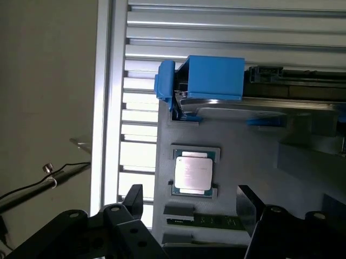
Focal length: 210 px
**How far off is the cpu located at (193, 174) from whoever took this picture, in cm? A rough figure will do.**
24cm.

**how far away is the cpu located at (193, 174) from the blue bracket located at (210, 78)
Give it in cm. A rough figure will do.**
16cm.

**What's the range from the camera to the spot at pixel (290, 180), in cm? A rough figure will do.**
25cm.

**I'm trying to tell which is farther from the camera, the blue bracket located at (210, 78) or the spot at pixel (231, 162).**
The spot at pixel (231, 162).

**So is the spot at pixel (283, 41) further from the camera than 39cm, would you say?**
No.

